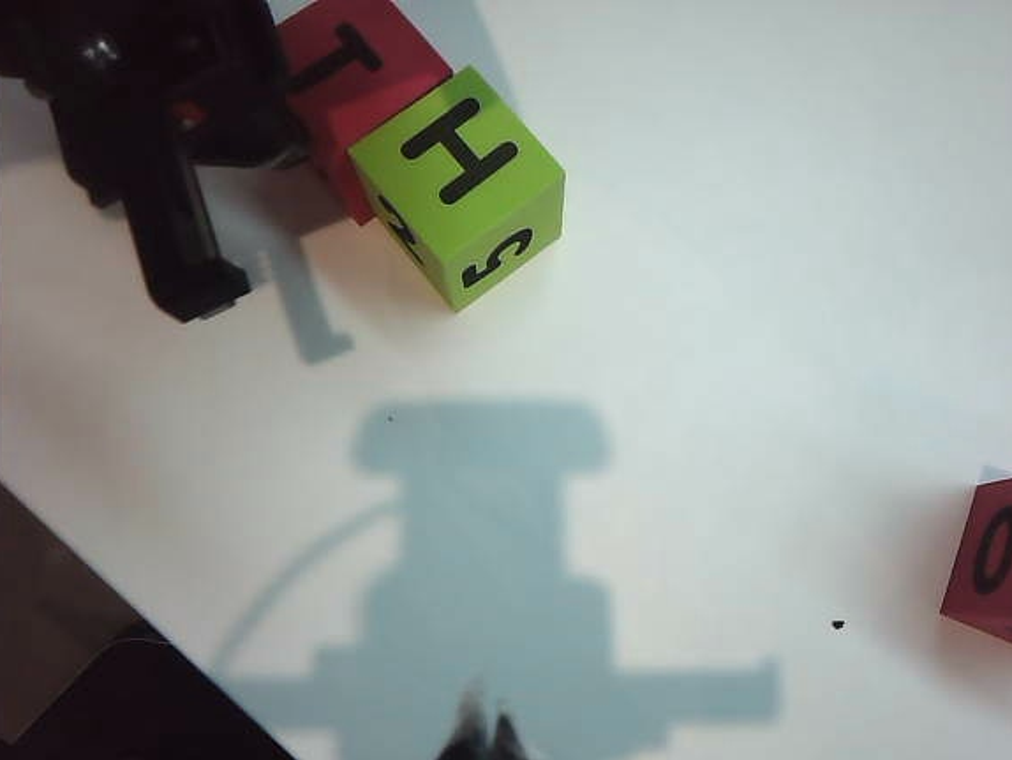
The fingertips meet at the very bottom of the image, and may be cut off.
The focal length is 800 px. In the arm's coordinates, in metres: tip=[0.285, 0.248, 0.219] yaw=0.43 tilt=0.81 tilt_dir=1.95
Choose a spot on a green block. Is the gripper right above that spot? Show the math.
Green block: pixel (461, 180)
Spot straight below the gripper: (511, 665)
Error right in the image ≈ -0.022 m
Error up in the image ≈ 0.154 m
Image right, in the arm's axes = (cos(yaw), sin(yaw)) = (cos(0.43), sin(0.43)) = (0.909, 0.417)
Image up, in the arm's axes = (-sin(yaw), cos(yaw)) = (-0.417, 0.909)
Move = error right × image right + error up × image up = -0.022 × (0.909, 0.417) + 0.154 × (-0.417, 0.909) = (-0.084, 0.131) m
Target = tip + move = (0.285, 0.248) + (-0.084, 0.131) = (0.201, 0.379) m
Length of the move = √((-0.084)² + 0.131²) = 0.156 m
Lined up (within 0.02 m)? 0.156 ≥ 0.02, so no
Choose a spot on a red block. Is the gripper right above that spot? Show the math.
Red block: pixel (360, 60)
Spot straight below the gripper: (511, 665)
Error right in the image ≈ -0.057 m
Error up in the image ≈ 0.195 m
Image right, in the arm's axes = (cos(yaw), sin(yaw)) = (cos(0.43), sin(0.43)) = (0.909, 0.417)
Image up, in the arm's axes = (-sin(yaw), cos(yaw)) = (-0.417, 0.909)
Move = error right × image right + error up × image up = -0.057 × (0.909, 0.417) + 0.195 × (-0.417, 0.909) = (-0.133, 0.153) m
Target = tip + move = (0.285, 0.248) + (-0.133, 0.153) = (0.152, 0.401) m
Length of the move = √((-0.133)² + 0.153²) = 0.203 m
Lined up (within 0.02 m)? 0.203 ≥ 0.02, so no
